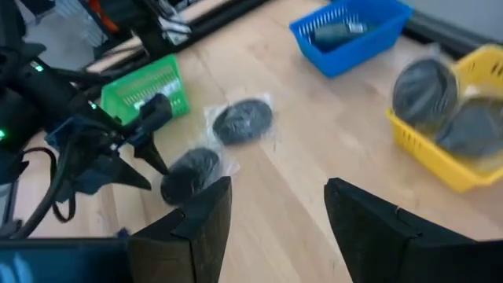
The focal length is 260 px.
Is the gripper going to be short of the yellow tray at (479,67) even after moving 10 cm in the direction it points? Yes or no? Yes
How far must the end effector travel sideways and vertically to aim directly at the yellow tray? Right 25.7 cm, up 3.5 cm
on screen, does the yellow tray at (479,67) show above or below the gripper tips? Above
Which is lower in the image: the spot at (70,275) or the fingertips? The spot at (70,275)
